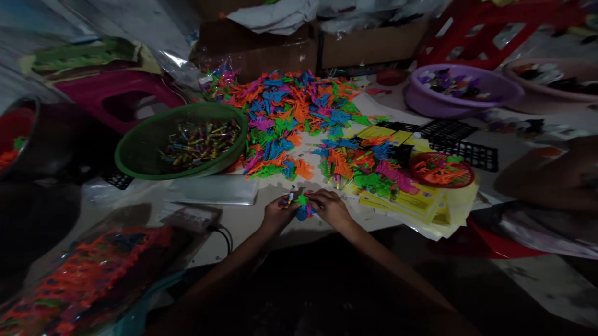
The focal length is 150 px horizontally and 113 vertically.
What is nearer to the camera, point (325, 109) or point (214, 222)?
point (214, 222)

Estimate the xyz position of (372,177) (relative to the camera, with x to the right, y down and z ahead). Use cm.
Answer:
(19.6, 3.3, 41.0)

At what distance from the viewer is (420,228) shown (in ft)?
1.237

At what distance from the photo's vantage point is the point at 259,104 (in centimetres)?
50.6

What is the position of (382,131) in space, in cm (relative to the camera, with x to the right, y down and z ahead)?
(28.8, -16.6, 53.0)

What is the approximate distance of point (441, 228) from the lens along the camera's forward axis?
1.228 feet

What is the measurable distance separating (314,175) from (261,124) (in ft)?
0.942

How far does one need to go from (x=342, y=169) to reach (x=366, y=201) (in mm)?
131

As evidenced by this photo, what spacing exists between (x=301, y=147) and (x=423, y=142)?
0.406m

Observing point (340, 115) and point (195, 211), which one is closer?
point (195, 211)

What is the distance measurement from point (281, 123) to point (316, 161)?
0.668 ft

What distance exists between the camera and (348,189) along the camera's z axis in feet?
1.441

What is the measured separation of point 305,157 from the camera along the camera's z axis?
514 millimetres

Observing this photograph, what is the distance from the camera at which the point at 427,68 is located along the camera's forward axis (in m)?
0.588

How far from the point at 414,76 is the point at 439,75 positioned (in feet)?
0.517

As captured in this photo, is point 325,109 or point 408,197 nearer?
point 408,197

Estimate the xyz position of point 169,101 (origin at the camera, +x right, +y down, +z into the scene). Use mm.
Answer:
(-478, -327, 539)

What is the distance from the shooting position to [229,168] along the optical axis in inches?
19.09

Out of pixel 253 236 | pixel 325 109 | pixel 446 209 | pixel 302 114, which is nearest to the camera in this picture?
pixel 253 236

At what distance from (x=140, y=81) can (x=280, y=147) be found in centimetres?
58.1

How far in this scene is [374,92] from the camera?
2.323 feet

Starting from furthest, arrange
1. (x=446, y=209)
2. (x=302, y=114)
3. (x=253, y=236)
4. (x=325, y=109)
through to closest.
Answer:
1. (x=325, y=109)
2. (x=302, y=114)
3. (x=446, y=209)
4. (x=253, y=236)

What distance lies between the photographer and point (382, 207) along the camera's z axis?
0.406 meters
